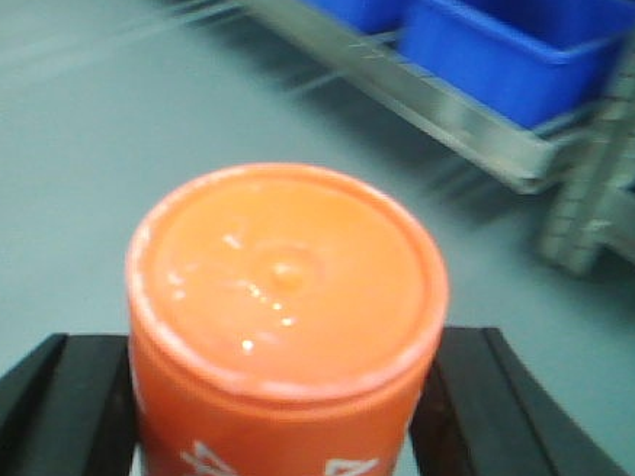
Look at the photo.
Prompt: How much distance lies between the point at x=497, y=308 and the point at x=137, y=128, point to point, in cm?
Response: Approx. 94.7 centimetres.

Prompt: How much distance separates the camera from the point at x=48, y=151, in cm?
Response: Approx. 167.5 centimetres.

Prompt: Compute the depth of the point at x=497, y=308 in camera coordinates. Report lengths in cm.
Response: Approx. 150.7 centimetres.

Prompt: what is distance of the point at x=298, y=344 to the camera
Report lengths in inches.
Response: Approx. 3.8 inches.

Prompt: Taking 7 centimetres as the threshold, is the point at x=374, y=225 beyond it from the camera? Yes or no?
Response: Yes.

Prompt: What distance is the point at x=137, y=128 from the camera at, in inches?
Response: Approx. 69.3 inches.

